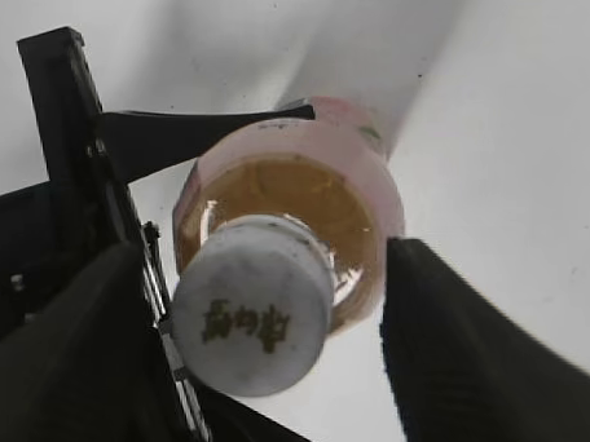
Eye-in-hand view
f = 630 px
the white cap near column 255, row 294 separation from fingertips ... 0.6 cm.
